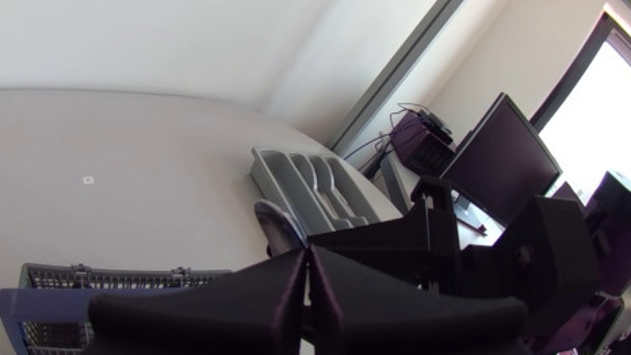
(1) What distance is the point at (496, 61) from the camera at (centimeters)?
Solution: 178.2 cm
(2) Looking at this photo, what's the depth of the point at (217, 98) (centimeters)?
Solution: 84.0 cm
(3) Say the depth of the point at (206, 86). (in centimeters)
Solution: 77.7 cm
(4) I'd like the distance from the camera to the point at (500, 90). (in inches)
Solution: 70.9 in
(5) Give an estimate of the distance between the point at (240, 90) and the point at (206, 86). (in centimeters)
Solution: 12.3 cm
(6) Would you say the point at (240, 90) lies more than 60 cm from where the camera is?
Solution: Yes
